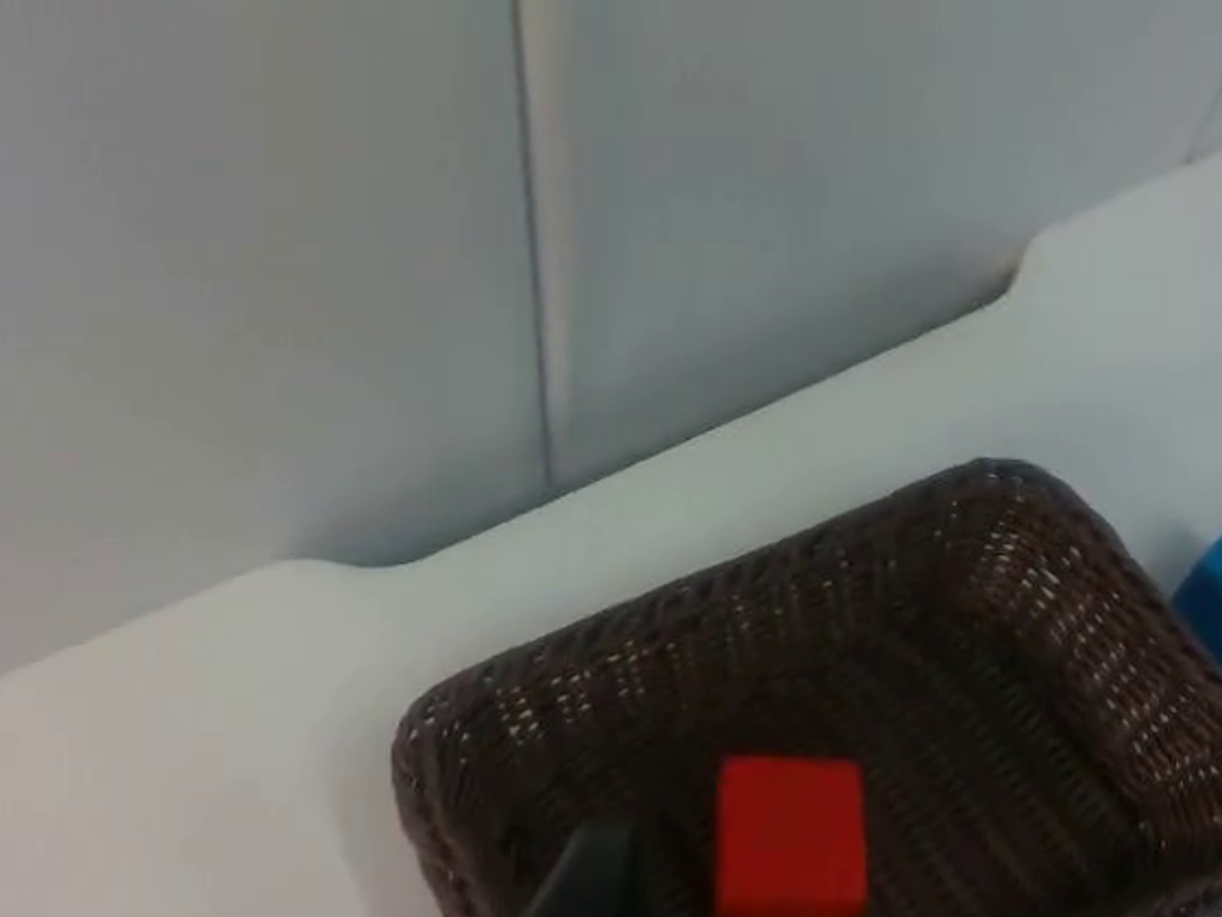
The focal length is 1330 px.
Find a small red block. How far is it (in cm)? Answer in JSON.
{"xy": [791, 822], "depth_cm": 46.1}
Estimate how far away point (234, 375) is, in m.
0.482
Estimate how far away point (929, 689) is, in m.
0.552
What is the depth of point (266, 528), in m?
0.562
